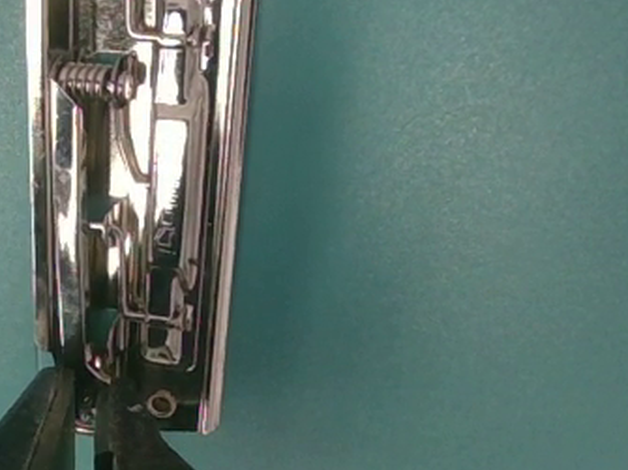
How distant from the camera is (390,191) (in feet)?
0.435

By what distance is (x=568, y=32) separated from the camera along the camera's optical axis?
12.6cm

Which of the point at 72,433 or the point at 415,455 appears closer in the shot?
the point at 72,433

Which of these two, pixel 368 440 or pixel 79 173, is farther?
pixel 368 440

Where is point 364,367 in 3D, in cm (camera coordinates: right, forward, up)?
(0.8, 14.5, -2.3)

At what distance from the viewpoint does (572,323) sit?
143 millimetres

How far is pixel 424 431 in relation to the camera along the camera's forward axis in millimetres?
149

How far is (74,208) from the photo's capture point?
128mm

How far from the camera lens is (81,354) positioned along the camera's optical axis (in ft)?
0.447

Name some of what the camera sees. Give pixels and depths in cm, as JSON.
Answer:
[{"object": "spring clip", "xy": [141, 124], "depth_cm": 12.6}]

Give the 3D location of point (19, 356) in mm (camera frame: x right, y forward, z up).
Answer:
(-54, 141, -23)

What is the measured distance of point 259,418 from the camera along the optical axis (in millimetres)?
147

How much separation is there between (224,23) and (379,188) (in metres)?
0.035

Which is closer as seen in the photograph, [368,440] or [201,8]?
[201,8]

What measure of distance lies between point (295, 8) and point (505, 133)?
0.036 m

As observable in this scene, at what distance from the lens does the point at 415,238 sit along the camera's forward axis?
0.136 m

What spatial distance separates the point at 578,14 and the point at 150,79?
61 millimetres
